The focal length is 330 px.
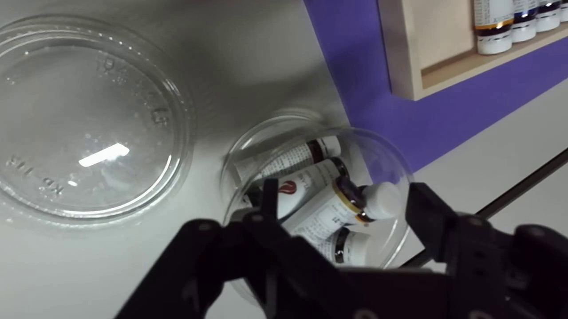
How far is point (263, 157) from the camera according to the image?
0.232 m

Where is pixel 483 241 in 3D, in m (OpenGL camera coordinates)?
(0.063, -0.026, -0.104)

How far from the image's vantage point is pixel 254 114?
22.1cm

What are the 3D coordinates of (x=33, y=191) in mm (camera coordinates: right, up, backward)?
(-148, -18, -191)

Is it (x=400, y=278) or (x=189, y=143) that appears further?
(x=189, y=143)

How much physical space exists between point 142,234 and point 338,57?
183mm

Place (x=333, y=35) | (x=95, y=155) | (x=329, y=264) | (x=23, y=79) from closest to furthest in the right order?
(x=329, y=264)
(x=23, y=79)
(x=95, y=155)
(x=333, y=35)

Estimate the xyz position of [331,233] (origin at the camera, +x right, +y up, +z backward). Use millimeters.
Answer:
(29, -45, -205)

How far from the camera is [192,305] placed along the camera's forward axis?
86 millimetres

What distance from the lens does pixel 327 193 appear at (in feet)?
0.652

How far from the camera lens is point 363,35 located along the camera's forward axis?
22.8 cm

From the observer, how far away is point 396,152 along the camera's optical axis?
274mm

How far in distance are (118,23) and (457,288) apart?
0.645ft

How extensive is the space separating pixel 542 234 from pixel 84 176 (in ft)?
0.747

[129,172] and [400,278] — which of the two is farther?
[129,172]

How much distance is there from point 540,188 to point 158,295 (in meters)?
0.414

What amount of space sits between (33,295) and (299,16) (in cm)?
25.1

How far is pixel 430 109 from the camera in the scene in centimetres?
27.0

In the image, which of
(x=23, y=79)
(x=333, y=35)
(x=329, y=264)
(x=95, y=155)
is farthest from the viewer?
(x=333, y=35)

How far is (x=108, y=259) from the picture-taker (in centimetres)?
22.2

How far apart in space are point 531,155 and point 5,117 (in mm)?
432

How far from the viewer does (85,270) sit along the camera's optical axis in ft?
0.720

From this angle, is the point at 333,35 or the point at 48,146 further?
the point at 333,35
